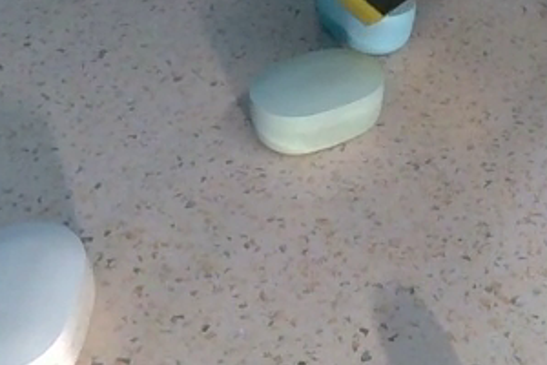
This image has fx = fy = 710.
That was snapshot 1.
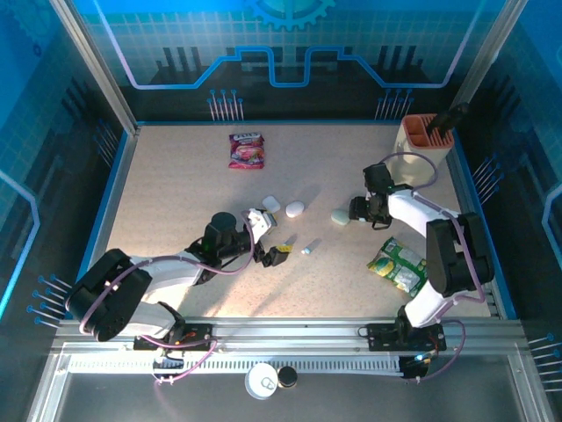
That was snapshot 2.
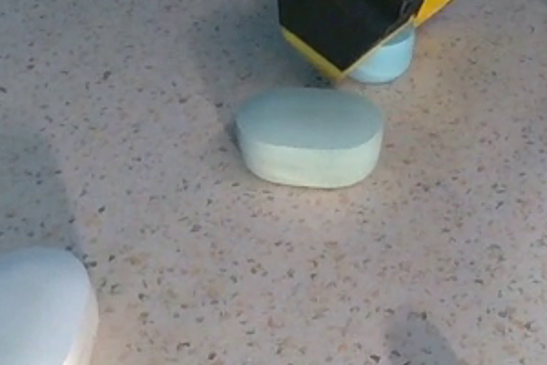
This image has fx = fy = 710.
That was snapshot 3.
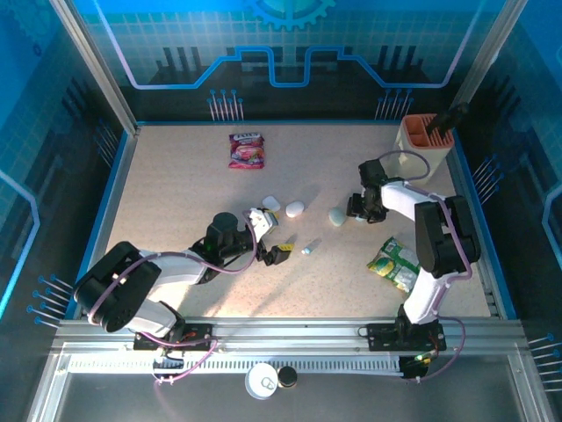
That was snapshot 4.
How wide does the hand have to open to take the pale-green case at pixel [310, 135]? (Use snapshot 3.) 58 mm
